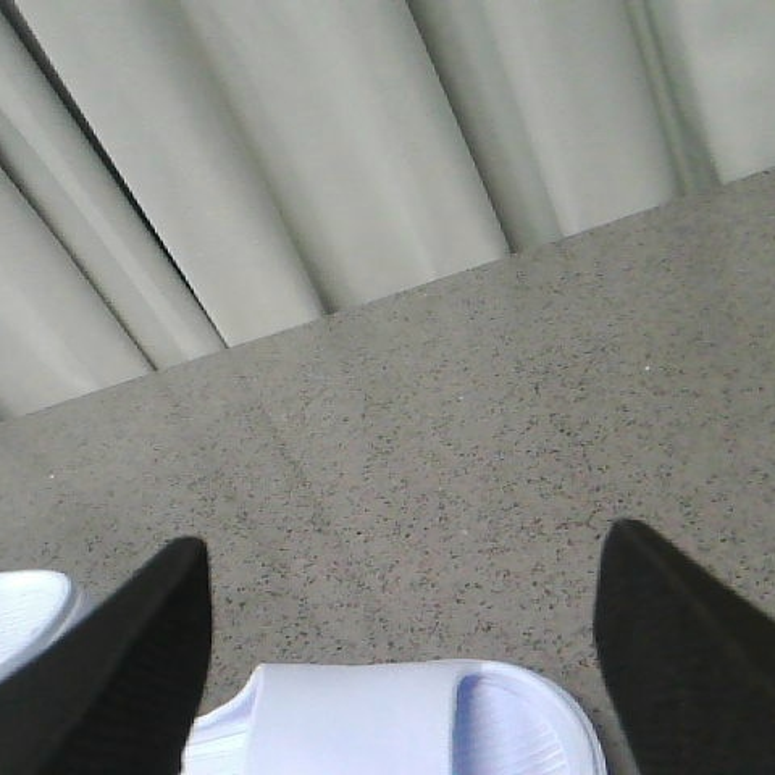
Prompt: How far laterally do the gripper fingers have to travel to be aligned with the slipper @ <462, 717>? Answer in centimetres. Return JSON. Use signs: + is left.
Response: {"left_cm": -2.3}

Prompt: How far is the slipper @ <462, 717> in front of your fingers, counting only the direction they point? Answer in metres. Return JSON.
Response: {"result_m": 0.138}

